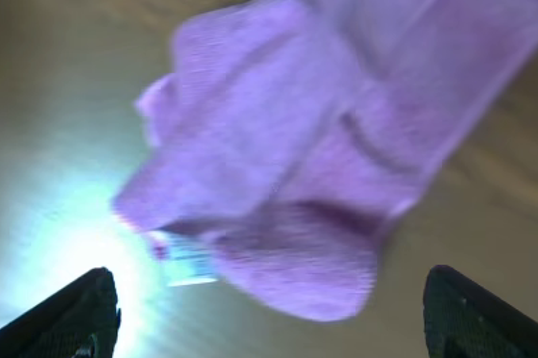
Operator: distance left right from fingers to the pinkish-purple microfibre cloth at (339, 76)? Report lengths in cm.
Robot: 4.3 cm to the right or so.
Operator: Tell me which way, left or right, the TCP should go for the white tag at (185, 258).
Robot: I'm going with left.
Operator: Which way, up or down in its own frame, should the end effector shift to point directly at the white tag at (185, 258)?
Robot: You'd move down.
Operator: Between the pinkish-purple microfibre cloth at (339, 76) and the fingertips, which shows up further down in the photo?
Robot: The fingertips are further down in the photo.
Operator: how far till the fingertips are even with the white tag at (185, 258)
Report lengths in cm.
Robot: Estimated 14.4 cm.
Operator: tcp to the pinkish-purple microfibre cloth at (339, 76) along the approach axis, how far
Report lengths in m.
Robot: About 0.181 m.
